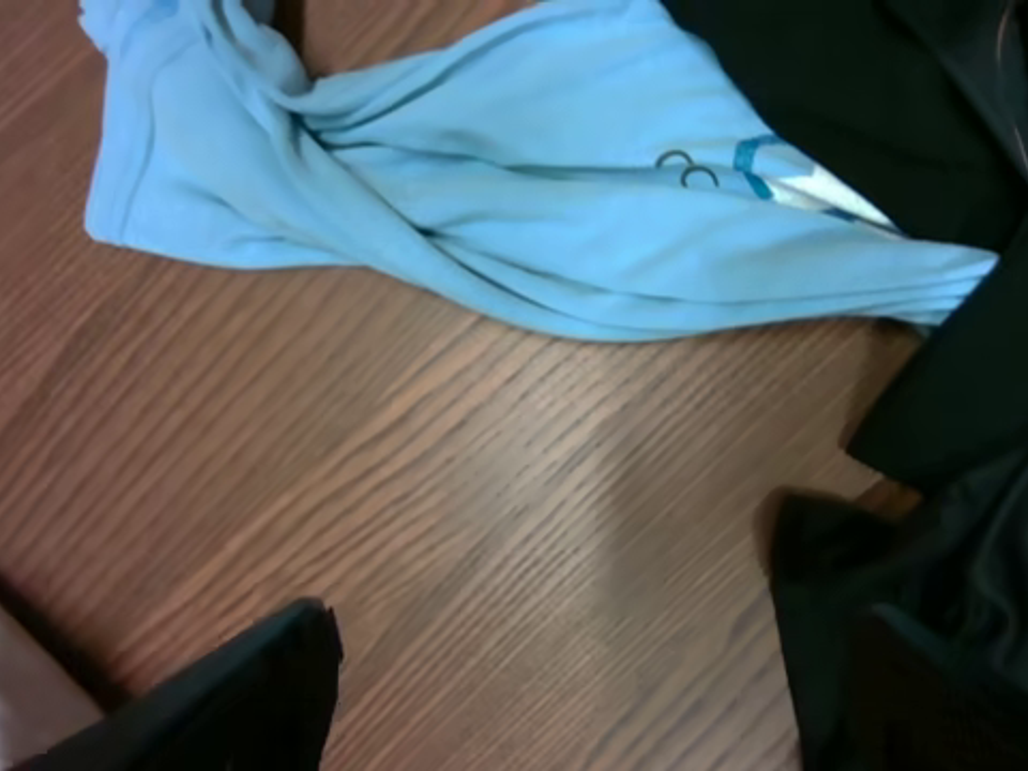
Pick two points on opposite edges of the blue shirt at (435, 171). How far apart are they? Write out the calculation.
Physical span ≈ 31.0 cm
Opposite edges: (95, 171), (827, 171)
Span in pixels = 827 − 95 = 732 px
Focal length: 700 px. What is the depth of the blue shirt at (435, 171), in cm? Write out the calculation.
Depth = focal length × physical span ÷ span in pixels = 700 × 31.0 ÷ 732 = 29.6 cm
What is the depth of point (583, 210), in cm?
27.1
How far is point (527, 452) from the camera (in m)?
0.290
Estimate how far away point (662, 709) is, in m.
0.282
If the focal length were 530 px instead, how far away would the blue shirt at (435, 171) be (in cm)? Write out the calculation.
Depth = focal length × physical span ÷ span in pixels = 530 × 31.0 ÷ 732 = 22.4 cm
